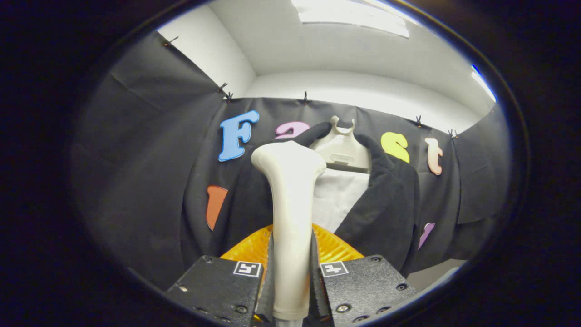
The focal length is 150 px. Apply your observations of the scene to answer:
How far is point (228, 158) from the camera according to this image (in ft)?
2.341

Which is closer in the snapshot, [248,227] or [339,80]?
[248,227]

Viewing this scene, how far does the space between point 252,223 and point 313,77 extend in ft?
6.180

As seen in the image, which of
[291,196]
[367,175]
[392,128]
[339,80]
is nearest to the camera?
[291,196]

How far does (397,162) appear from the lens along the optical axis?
25.2cm

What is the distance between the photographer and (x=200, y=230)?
581 millimetres

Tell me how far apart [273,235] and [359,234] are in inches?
5.74

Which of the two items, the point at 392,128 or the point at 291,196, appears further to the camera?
the point at 392,128

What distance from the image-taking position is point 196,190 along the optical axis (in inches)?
24.74

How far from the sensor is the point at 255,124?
2.707ft

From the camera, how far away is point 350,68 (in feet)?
4.565

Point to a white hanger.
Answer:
[341,145]

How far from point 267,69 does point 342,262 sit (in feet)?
7.775

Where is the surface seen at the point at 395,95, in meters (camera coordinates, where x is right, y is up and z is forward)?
(1.087, 0.872, 1.101)

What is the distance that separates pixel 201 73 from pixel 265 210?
0.982m

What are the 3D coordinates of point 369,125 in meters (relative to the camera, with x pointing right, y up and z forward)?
(0.444, 0.274, 0.760)

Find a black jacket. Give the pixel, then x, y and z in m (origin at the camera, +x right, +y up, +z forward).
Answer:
(386,200), at (0.145, -0.063, 0.193)

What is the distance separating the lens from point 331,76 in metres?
1.418

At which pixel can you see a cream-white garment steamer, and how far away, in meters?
(290, 190), 0.126 meters

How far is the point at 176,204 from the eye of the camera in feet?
1.749

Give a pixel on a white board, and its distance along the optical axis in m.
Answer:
[338, 195], 0.230 m
